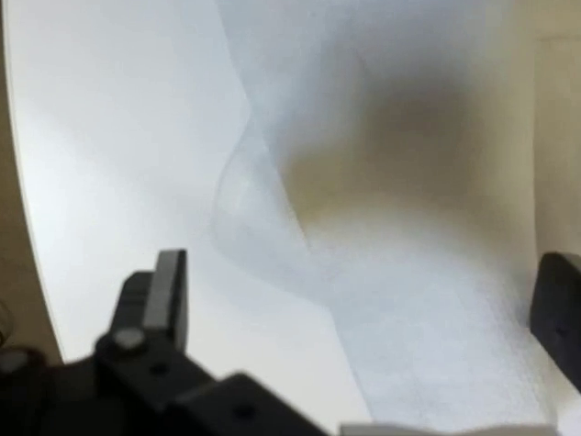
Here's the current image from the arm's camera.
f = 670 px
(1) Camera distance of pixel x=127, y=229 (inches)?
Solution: Somewhere near 9.9 inches.
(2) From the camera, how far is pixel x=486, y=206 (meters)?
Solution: Its depth is about 0.184 meters.
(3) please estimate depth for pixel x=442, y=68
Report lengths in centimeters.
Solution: I'd estimate 18.1 centimeters.
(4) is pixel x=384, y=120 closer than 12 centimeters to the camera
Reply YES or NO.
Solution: NO
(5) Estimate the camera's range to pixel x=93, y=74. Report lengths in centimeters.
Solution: About 23.4 centimeters.
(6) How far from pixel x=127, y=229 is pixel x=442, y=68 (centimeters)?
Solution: Around 13.1 centimeters.
